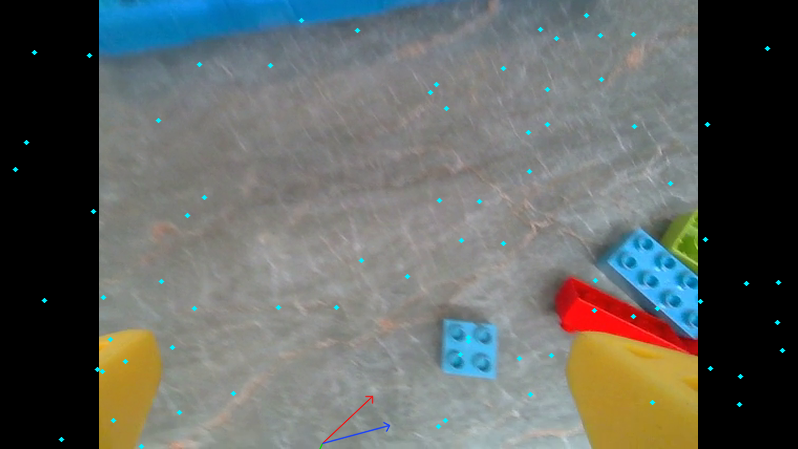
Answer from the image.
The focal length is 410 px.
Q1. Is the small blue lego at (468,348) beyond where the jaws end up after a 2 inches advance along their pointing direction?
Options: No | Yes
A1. Yes

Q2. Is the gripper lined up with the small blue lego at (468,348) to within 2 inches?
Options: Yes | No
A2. No

